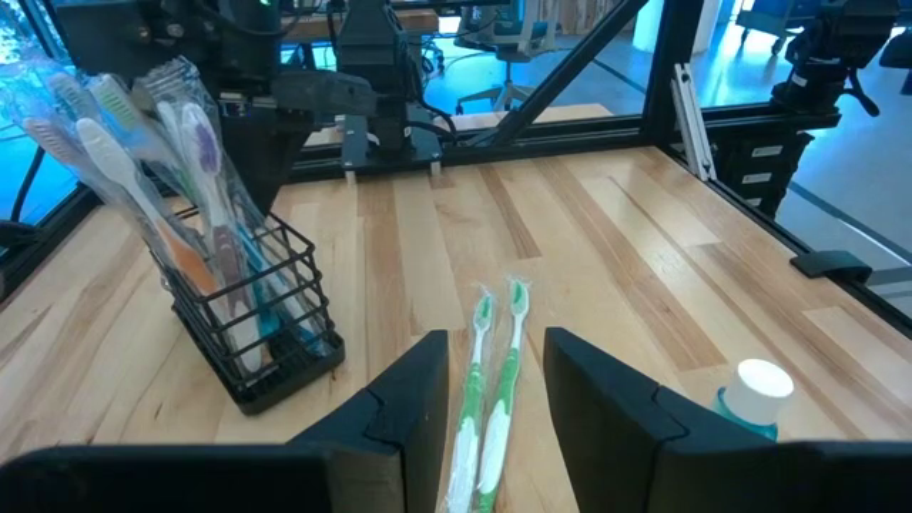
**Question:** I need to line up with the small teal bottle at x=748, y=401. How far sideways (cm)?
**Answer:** Best guess: 11.9cm right.

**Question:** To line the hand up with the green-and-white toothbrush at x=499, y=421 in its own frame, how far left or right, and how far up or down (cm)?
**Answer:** You'd move 1.4cm right and 13.4cm down.

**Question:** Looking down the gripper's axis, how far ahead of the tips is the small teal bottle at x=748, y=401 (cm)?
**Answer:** 7.4cm along the approach axis.

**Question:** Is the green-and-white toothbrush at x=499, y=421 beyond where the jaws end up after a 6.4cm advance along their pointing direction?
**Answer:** yes

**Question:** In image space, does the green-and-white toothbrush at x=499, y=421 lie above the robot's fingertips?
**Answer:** No.

